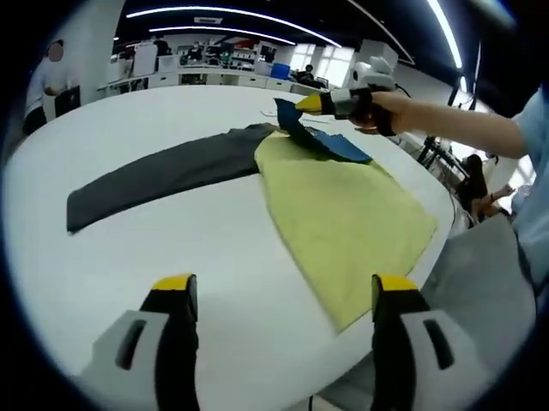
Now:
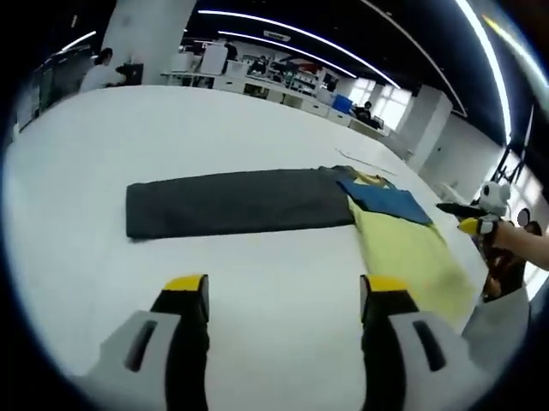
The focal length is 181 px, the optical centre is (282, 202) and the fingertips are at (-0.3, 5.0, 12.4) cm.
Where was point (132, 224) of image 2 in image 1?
[72, 220]
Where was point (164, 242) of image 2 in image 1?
[93, 226]
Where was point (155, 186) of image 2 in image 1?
[88, 186]
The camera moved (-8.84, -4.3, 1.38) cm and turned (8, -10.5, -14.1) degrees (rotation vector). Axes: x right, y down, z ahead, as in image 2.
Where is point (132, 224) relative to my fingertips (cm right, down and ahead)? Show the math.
Same point in image 1: (72, 220)
Lens distortion: too large to triangulate
Estimated depth ≈ 13.9 cm
Right of the camera ≈ -15.5 cm
Down from the camera ≈ 2.4 cm
From the fingertips = (right, down, depth) − fingertips = (-15.5, 2.4, 13.9) − (-0.3, 5.0, 12.4) = (-15.2, -2.6, 1.5) cm
Between the fingers? no
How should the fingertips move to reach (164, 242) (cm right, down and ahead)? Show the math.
Same point in image 1: (93, 226)
Lens distortion: too large to triangulate
Estimated depth ≈ 15.2 cm
Right of the camera ≈ -12.0 cm
Down from the camera ≈ 4.1 cm
From the fingertips = (right, down, depth) − fingertips = (-12.0, 4.1, 15.2) − (-0.3, 5.0, 12.4) = (-11.7, -0.9, 2.8) cm
Between the fingers? no
